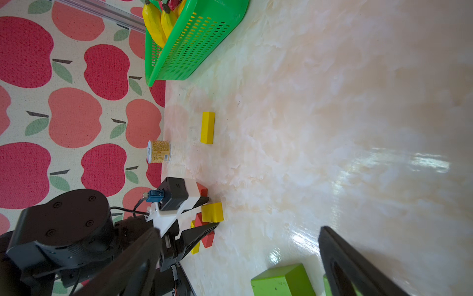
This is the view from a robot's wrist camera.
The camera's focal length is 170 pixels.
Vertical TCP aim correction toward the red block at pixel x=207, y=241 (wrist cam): Down
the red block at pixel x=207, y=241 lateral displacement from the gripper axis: 2.3 in left
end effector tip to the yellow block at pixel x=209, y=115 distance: 10.5 in
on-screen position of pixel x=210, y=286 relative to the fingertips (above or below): Below
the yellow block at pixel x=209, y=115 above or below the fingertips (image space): Above
